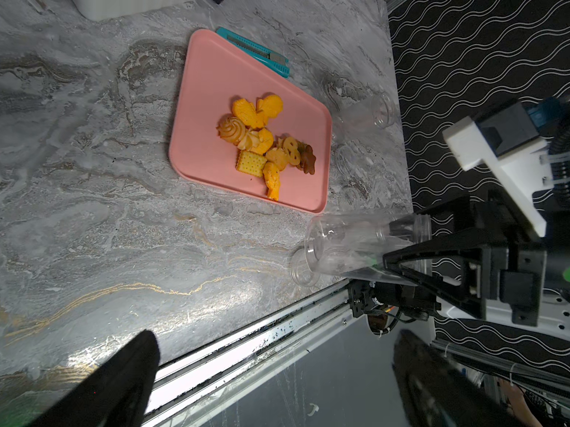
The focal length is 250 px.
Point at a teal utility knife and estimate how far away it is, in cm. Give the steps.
Location: (267, 57)
Opposite edges: (225, 28), (289, 70)
Apparent size = √((289 - 225)² + (70 - 28)²) = 77 px
Real size ≈ 12.6 cm
Distance = focal length × real size / apparent size = 250 × 12.6 / 77 = 40.9 cm
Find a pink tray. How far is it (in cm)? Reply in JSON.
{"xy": [223, 75], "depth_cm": 38.6}
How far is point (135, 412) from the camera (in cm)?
8.2
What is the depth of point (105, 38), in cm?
29.4
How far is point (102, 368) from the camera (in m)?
0.075
